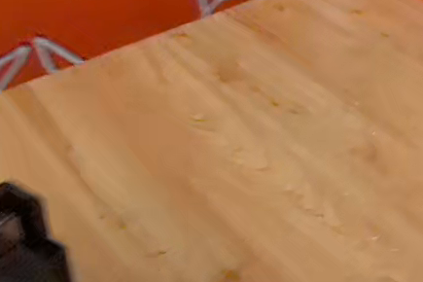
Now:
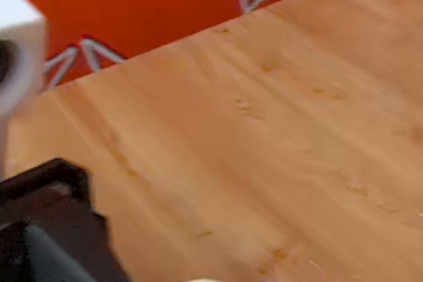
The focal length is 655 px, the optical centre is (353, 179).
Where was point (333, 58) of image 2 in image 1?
[290, 69]
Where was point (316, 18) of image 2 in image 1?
[275, 26]
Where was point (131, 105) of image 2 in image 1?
[86, 113]
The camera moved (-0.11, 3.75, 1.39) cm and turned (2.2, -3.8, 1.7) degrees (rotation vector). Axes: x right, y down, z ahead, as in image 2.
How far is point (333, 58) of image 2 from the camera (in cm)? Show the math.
Same point in image 1: (290, 69)
Lens distortion: small, but non-square pixels can throw off triangulation
Estimated depth: about 67.8 cm
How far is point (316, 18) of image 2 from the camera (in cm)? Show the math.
Same point in image 1: (275, 26)
Lens distortion: small, but non-square pixels can throw off triangulation
Estimated depth: about 74.8 cm
